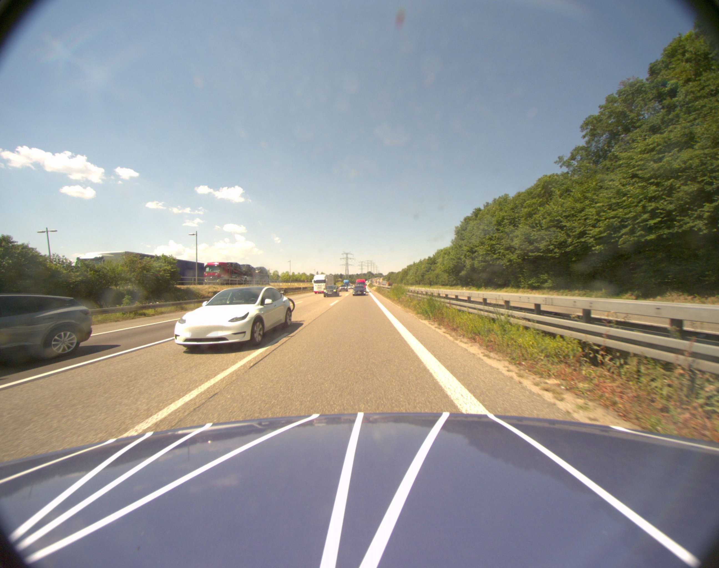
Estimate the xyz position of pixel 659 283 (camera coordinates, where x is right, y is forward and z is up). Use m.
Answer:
(26.85, 22.68, 0.27)

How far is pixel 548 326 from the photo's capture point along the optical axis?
515 cm

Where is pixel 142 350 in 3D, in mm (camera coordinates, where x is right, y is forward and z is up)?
(-6336, 7310, -1836)

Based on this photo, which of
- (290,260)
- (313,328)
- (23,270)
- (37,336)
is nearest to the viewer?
(37,336)

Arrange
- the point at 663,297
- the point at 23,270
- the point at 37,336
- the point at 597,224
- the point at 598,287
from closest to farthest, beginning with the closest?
the point at 37,336, the point at 23,270, the point at 663,297, the point at 597,224, the point at 598,287

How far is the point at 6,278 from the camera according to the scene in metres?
12.1

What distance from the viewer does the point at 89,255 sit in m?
24.6

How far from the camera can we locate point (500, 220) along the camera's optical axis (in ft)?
144

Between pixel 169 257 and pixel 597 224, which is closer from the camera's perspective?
pixel 169 257

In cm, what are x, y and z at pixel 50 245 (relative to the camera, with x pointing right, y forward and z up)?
(-3193, 2600, 426)

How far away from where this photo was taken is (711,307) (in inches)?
700

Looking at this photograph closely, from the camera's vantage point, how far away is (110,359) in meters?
6.44

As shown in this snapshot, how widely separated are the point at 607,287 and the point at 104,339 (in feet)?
131

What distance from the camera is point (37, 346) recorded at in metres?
5.75

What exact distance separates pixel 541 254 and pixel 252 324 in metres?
38.9

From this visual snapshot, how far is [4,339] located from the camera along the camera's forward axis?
17.2 feet

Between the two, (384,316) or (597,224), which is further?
(597,224)

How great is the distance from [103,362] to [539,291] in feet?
144

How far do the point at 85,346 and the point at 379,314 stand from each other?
1093cm

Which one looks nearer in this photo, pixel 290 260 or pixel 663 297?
pixel 663 297

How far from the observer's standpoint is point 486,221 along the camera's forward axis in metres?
46.5

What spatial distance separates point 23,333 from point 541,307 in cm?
1147

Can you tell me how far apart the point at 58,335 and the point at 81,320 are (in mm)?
623
